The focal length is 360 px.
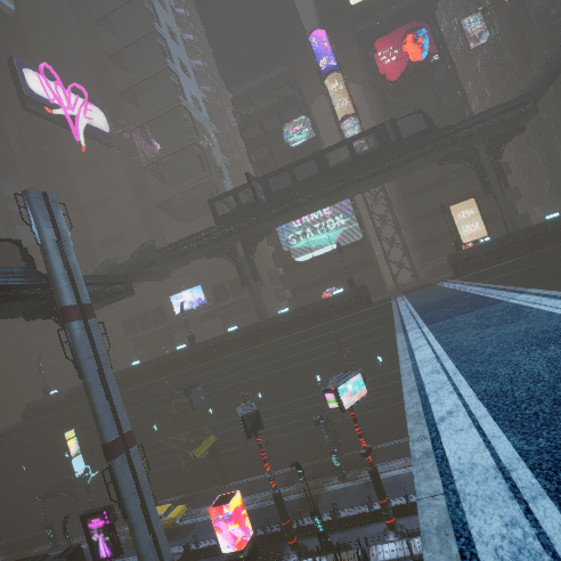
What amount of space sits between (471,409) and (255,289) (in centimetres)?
3482

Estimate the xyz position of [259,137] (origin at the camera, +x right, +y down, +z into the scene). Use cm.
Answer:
(-249, -1844, 4743)

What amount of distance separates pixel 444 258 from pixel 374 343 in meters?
15.6

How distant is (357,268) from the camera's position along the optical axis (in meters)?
44.4

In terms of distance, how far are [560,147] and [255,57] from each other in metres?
37.7

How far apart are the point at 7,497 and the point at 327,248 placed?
154ft

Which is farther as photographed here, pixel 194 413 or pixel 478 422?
pixel 194 413

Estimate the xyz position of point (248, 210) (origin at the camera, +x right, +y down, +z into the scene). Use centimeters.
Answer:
(-301, -690, 3627)

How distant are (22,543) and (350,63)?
72871 millimetres

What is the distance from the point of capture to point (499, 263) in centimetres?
2939

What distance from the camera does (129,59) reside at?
189 ft

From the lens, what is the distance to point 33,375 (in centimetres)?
6297

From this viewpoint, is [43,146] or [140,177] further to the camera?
[43,146]

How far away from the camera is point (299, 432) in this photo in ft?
113

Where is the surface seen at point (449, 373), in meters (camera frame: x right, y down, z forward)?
(3.31, 1.80, 6.82)

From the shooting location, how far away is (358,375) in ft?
71.1

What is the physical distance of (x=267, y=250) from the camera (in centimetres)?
5718

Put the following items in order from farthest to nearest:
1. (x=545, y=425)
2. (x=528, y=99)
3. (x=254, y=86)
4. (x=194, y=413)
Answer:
(x=254, y=86) > (x=194, y=413) > (x=528, y=99) > (x=545, y=425)

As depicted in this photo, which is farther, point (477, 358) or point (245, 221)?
point (245, 221)

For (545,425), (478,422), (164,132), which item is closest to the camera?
(545,425)

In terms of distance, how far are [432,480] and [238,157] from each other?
79603 mm

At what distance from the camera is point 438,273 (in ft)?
133

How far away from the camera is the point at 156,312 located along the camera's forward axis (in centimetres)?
5651
